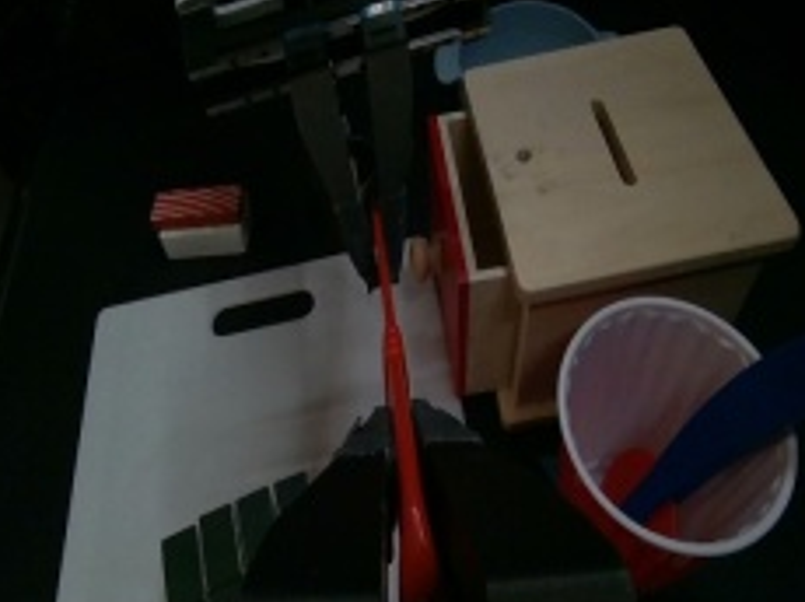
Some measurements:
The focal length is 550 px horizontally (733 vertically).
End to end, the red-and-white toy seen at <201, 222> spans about eight centimetres.
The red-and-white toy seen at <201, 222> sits forty-three centimetres from the camera.
